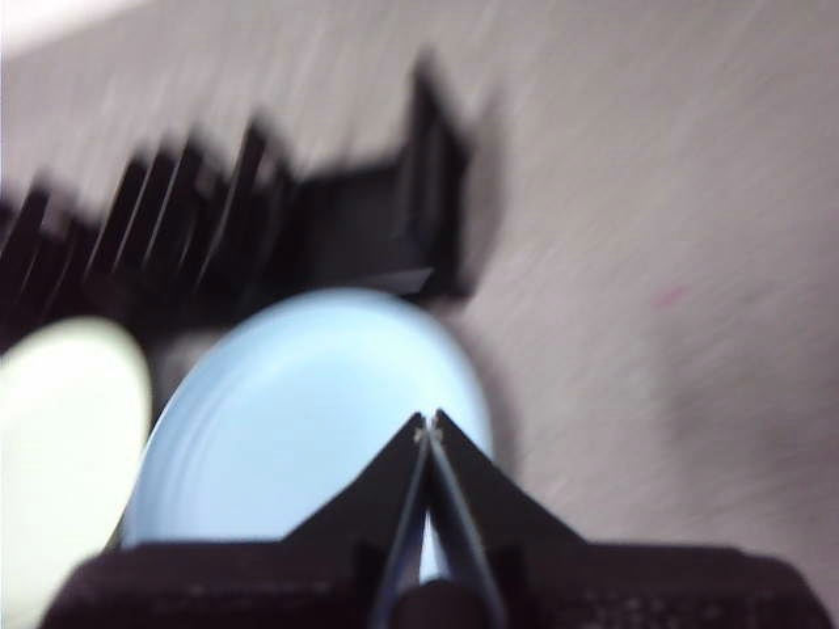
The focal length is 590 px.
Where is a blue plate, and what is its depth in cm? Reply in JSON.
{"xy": [302, 393], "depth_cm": 34.4}
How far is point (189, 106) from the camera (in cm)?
54.4
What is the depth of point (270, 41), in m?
0.545
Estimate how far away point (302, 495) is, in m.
0.314
